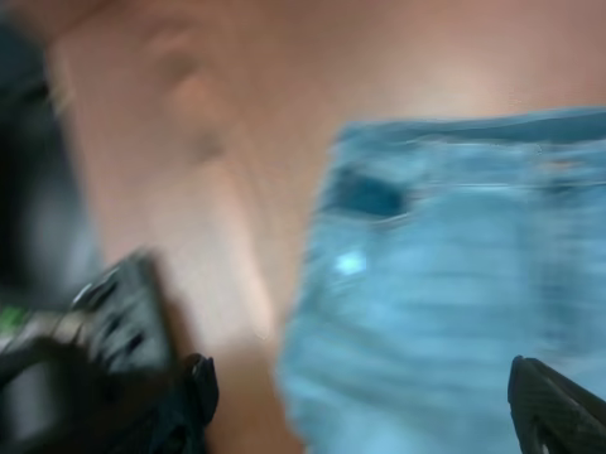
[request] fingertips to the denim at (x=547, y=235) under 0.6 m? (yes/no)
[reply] yes
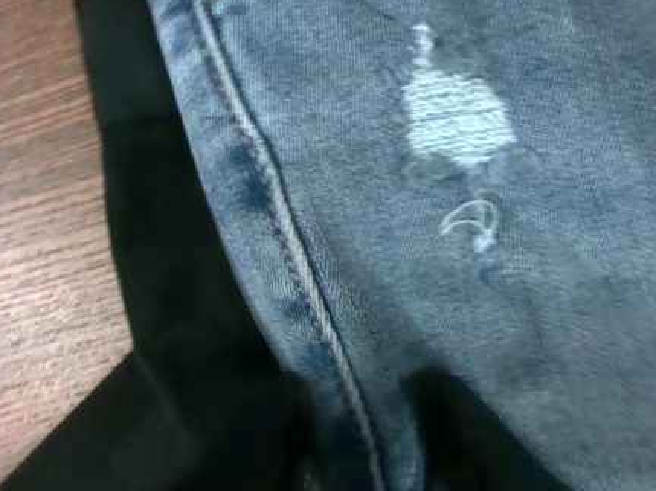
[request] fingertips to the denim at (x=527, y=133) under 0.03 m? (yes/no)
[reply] no
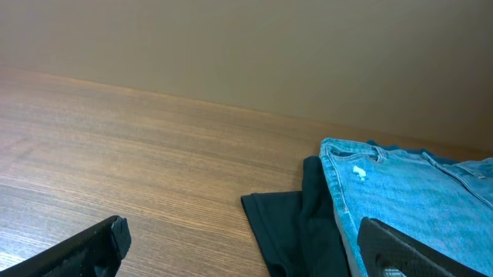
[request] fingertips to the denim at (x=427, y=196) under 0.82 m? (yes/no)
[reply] yes
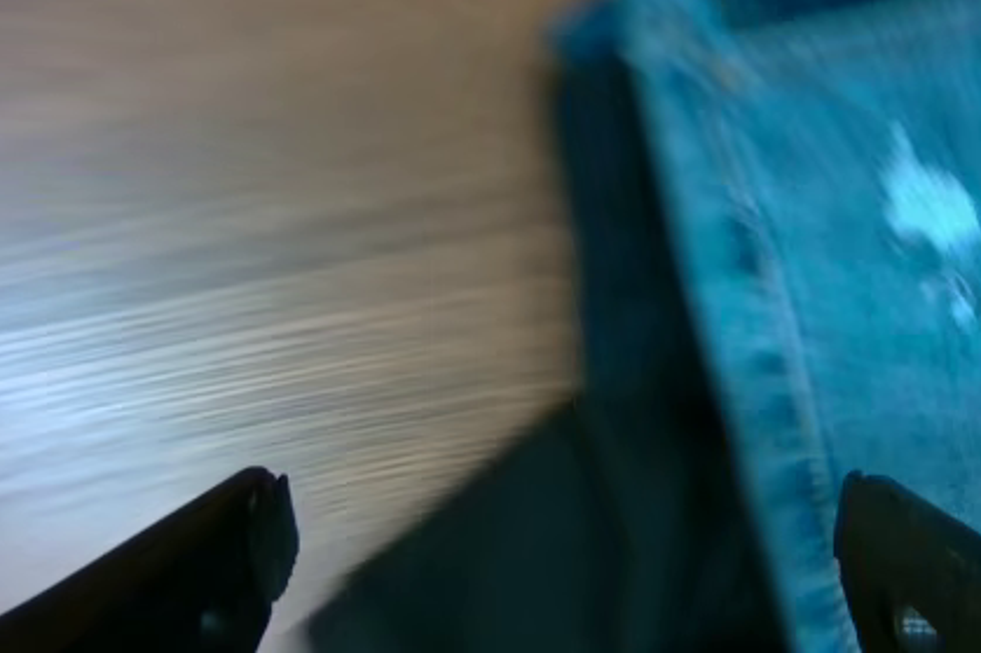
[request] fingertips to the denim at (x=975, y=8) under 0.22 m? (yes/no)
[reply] yes
